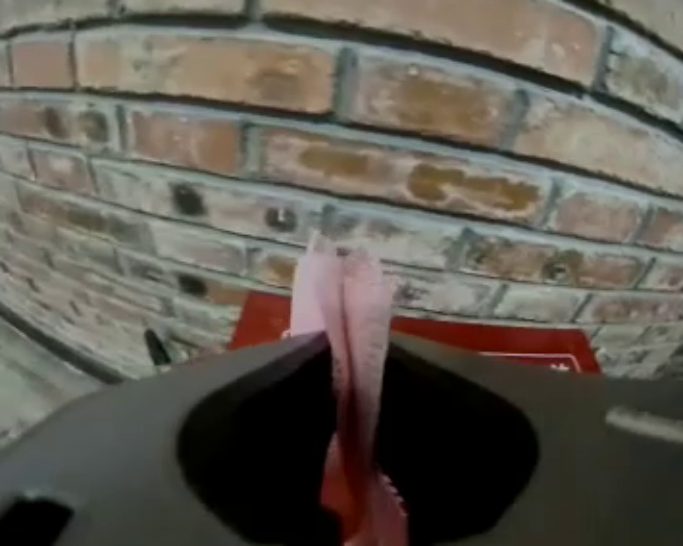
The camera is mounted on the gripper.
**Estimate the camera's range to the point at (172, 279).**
Approximately 32.1 centimetres

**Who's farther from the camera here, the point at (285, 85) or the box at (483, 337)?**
The box at (483, 337)

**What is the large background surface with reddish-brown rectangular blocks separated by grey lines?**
It is a brick wall.

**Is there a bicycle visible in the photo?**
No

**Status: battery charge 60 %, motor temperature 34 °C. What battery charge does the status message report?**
The status message reports a battery charge of 60 %.

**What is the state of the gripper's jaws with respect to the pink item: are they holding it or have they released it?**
Holding it

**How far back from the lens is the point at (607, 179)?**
Approximately 19.0 centimetres

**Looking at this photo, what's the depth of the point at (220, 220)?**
Approximately 25.2 centimetres

